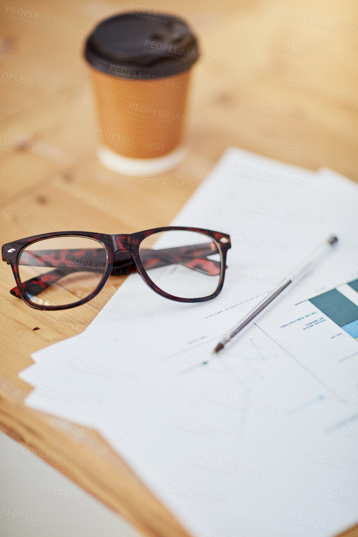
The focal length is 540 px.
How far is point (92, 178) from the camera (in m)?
0.457
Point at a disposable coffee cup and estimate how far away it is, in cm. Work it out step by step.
Position in the image: (141, 90)
Opposite edges: (140, 172), (141, 14)
Apparent span = √((141 - 140)² + (172 - 14)²) = 158 px
Actual span ≈ 12.0 cm
Distance from the camera = focal length × actual span / apparent span = 540 × 12.0 / 158 = 41.0 cm
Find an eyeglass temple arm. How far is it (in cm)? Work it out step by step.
Position in the image: (122, 264)
Opposite edges: (11, 289), (216, 252)
Apparent span = √((216 - 11)² + (289 - 252)²) = 208 px
Actual span ≈ 14.9 cm
Distance from the camera = focal length × actual span / apparent span = 540 × 14.9 / 208 = 38.7 cm
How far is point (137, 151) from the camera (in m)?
0.448
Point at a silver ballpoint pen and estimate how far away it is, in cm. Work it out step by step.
Position in the image: (275, 292)
Opposite edges: (212, 352), (336, 237)
Apparent span = √((336 - 212)² + (352 - 237)²) = 169 px
Actual span ≈ 11.7 cm
Distance from the camera = focal length × actual span / apparent span = 540 × 11.7 / 169 = 37.4 cm
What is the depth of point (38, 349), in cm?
34.4
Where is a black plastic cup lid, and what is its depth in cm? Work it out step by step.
Position in the image: (142, 46)
Opposite edges: (86, 46), (197, 46)
Apparent span = 197 - 86 = 111 px
Actual span ≈ 8.1 cm
Distance from the camera = focal length × actual span / apparent span = 540 × 8.1 / 111 = 39.4 cm
